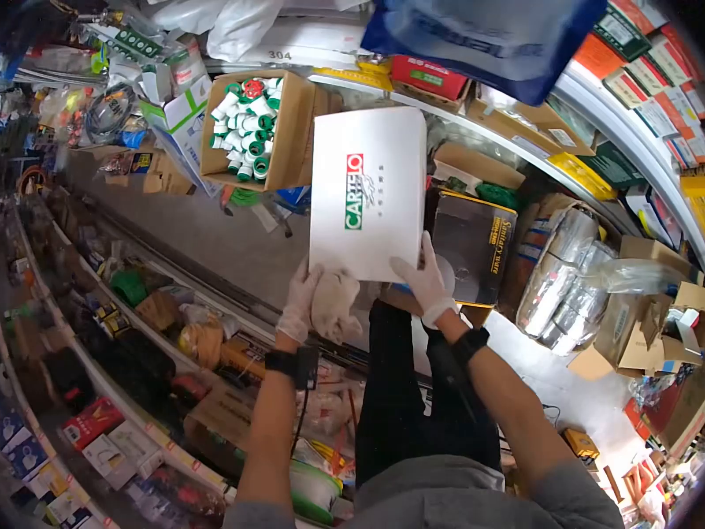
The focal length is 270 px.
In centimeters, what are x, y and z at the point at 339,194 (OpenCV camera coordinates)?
(-2.3, -12.9, 49.0)

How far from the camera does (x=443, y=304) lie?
42.9cm

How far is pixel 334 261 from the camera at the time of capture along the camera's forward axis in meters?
0.504

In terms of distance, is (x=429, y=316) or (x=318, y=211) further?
(x=318, y=211)

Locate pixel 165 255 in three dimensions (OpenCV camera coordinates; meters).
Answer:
(-1.047, -0.061, 1.262)

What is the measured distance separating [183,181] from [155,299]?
566mm

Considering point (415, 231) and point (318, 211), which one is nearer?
point (415, 231)

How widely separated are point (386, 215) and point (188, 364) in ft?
3.044

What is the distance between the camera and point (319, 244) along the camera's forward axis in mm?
509

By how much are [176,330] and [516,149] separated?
1.357 metres

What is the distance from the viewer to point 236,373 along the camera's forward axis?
1020 millimetres

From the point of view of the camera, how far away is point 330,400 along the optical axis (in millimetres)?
996

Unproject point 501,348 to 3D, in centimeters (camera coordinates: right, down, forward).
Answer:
(75.8, 41.4, 116.8)

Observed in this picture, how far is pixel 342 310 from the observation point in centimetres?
44.6

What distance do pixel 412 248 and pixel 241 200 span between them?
0.916m

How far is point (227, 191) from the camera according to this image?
1.064 metres

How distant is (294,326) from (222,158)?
0.608 metres

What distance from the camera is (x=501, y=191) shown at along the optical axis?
68.3 cm

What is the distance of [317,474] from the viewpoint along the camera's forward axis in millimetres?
653

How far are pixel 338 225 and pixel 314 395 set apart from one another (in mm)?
796
